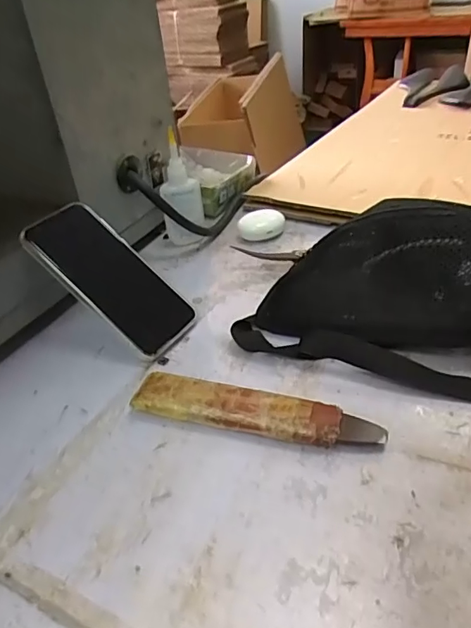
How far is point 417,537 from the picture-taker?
291 mm

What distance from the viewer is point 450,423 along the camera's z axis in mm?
353

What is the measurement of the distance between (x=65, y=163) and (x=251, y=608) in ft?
1.331

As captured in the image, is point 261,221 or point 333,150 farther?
point 333,150

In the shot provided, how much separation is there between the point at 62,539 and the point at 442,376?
11.66 inches

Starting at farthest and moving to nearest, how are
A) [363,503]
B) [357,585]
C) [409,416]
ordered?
[409,416]
[363,503]
[357,585]

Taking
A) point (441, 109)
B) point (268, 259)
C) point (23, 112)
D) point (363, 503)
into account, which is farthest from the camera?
point (441, 109)

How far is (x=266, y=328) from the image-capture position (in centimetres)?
45.4

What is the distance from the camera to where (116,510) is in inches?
12.72

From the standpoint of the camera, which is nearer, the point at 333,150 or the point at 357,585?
the point at 357,585

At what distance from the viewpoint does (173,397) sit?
14.89 inches

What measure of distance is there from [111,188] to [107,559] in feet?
1.254

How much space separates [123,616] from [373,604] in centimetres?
13.6

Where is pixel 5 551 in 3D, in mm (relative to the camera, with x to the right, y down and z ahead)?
(-144, 148, 307)

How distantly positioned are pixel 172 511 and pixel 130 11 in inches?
18.94

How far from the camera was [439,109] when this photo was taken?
87.7cm

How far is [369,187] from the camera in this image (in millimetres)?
645

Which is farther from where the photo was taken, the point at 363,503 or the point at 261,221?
the point at 261,221

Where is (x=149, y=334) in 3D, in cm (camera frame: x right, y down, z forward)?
(-7.7, 1.8, 43.6)

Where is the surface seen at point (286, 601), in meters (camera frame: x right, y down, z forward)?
(0.028, 0.158, 0.270)

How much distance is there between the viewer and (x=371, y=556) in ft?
0.935

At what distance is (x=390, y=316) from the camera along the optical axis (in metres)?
0.399

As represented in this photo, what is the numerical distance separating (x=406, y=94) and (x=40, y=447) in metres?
0.930
